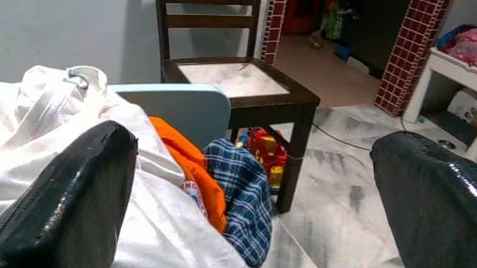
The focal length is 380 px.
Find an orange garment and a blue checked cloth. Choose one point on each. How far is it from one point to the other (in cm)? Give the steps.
Orange garment: pixel (185, 153), depth ≈ 42.4 cm
Blue checked cloth: pixel (232, 165), depth ≈ 42.9 cm
Difference across the image ≈ 5.5 cm
Depth difference = 42.9 - 42.4 = 0.5 cm
Total distance = √(difference across the image² + depth difference²) = √(5.5² + 0.5²) = 5.5 cm
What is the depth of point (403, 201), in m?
0.09
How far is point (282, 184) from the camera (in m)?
1.23
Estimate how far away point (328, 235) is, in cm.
120.5
